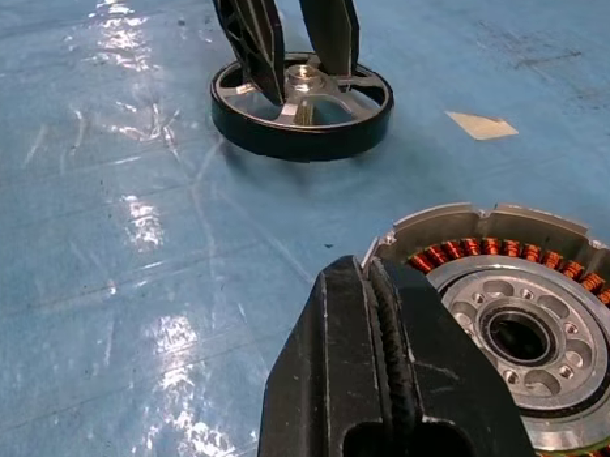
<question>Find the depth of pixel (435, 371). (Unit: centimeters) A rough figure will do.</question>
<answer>7 centimeters</answer>
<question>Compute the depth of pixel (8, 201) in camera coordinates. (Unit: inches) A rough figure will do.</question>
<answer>8 inches</answer>
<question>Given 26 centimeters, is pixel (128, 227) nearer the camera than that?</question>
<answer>yes</answer>
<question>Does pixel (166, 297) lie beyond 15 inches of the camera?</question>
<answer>no</answer>
